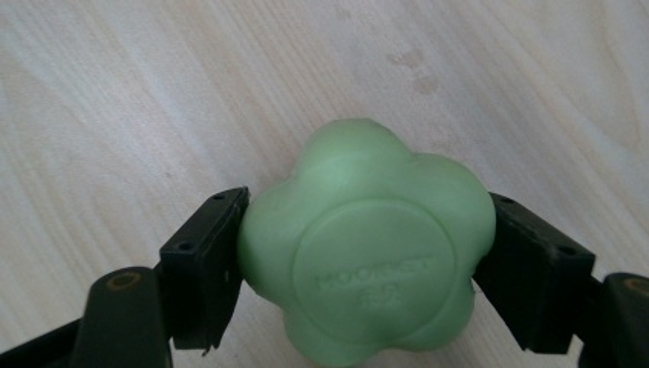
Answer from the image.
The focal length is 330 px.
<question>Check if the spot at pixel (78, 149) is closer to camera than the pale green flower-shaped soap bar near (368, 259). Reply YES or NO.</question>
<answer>NO</answer>
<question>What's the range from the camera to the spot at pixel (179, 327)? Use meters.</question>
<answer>~0.069 meters</answer>
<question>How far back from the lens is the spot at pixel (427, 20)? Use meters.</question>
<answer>~0.116 meters</answer>
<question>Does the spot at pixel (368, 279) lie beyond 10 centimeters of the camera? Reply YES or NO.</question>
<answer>NO</answer>
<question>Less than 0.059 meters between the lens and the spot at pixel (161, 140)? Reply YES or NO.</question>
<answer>NO</answer>
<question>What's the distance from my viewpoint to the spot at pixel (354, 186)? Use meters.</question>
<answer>~0.066 meters</answer>
